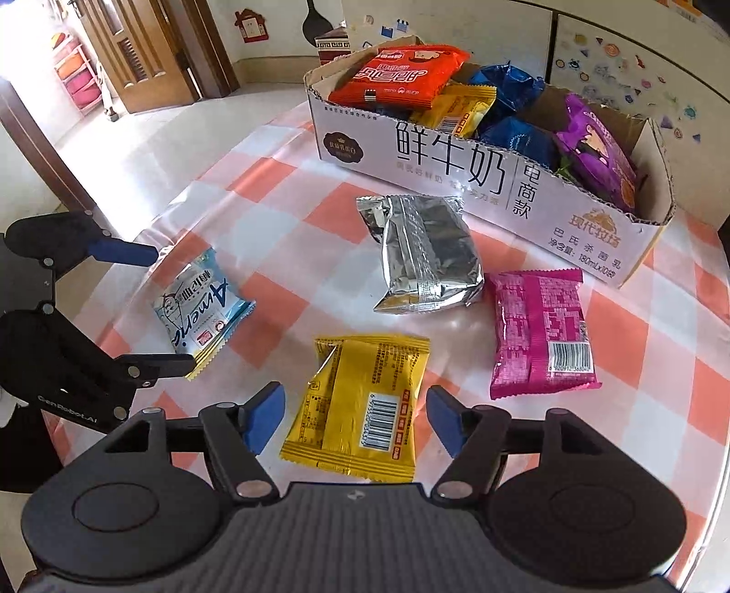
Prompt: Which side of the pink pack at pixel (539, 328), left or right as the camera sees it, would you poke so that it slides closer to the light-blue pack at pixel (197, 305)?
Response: right

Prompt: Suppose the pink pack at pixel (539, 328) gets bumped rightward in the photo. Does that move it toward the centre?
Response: no

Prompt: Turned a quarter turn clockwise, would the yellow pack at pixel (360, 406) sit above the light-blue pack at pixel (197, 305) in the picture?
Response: no

